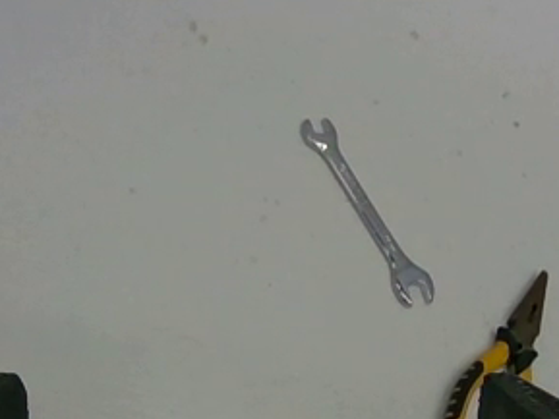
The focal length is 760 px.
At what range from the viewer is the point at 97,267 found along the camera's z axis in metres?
0.428

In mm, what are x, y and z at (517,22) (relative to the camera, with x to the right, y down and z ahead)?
(203, -158, 668)

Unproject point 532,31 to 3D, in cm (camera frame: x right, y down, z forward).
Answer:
(21.8, -15.1, 67.1)

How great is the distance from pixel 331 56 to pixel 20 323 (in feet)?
0.978

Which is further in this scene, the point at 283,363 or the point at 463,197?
the point at 463,197

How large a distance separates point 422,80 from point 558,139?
0.422 ft

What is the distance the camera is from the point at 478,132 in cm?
59.2

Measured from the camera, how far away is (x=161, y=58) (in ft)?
1.671

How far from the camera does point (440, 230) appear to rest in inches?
21.06

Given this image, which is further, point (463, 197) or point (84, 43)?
point (463, 197)

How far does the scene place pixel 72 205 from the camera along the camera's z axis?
1.441 feet

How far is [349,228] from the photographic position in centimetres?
50.6

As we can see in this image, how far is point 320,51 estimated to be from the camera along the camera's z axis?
566 mm

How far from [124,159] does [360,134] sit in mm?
172

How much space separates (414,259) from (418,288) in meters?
0.021

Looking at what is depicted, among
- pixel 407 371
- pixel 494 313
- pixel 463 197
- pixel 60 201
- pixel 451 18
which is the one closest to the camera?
pixel 60 201

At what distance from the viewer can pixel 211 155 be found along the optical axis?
49.0 cm

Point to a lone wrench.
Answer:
(364, 211)
